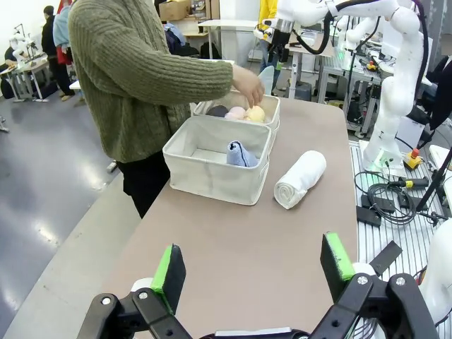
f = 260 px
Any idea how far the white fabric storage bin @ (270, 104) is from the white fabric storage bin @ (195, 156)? Around 36.2 centimeters.
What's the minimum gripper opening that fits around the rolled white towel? Close to 8.3 centimeters.
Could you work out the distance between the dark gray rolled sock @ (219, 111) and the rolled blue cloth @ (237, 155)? My estimate is 38.5 centimeters.
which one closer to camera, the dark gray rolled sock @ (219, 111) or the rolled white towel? The rolled white towel is nearer.
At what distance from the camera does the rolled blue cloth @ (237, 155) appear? I'd estimate 64.2 centimeters.
